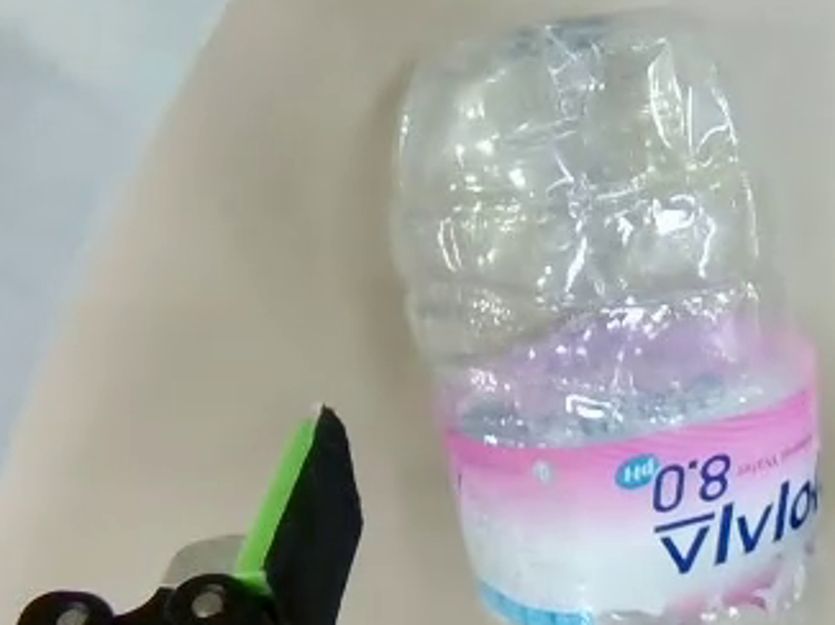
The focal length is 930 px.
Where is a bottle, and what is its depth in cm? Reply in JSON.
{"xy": [628, 395], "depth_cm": 12.1}
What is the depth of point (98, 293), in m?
0.160
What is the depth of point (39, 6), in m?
0.988
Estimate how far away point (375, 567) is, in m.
0.176
